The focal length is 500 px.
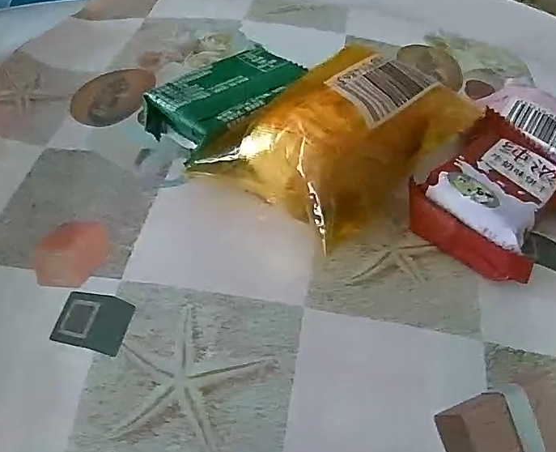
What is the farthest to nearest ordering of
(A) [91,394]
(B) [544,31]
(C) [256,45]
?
(B) [544,31] → (C) [256,45] → (A) [91,394]

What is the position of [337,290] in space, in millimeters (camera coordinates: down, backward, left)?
(21, -163, -19)

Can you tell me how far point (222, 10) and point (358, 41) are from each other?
0.087 metres

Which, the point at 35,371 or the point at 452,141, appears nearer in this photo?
the point at 35,371

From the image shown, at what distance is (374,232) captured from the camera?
0.605 feet

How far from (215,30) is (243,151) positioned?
0.153 meters

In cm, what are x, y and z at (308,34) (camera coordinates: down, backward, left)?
(-11.7, -28.5, -1.7)

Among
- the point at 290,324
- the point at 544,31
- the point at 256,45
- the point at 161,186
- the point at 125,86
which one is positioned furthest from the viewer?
the point at 544,31

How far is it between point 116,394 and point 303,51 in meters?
0.212

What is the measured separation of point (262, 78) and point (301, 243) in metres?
0.079

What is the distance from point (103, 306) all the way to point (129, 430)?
44mm

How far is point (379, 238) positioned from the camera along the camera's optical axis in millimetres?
182

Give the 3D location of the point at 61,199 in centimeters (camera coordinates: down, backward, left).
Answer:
(-1.5, -18.6, 8.5)

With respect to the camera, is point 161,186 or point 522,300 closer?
point 522,300

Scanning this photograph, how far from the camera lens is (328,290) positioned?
163 mm

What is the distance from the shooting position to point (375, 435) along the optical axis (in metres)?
0.128

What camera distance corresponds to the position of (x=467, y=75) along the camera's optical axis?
27.7 centimetres

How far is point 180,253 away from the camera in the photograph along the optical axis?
0.169m

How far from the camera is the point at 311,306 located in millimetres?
158

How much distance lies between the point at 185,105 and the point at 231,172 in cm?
3.7

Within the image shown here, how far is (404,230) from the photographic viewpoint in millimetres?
187

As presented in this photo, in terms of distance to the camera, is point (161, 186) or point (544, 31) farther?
point (544, 31)

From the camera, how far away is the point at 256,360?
14.3cm
